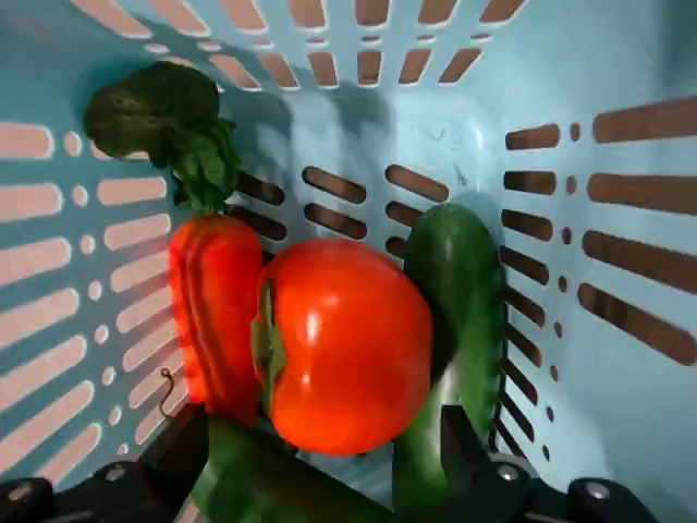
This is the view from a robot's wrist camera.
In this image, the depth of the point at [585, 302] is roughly 126 millimetres.
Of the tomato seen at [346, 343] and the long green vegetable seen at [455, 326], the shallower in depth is the tomato.
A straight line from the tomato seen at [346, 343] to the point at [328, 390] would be 18 millimetres long.
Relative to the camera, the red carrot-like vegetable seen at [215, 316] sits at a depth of 186 millimetres.
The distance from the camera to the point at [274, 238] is 219 millimetres.
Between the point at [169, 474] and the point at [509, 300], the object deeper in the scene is the point at [509, 300].
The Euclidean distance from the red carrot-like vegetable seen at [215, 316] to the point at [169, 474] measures 83 millimetres.
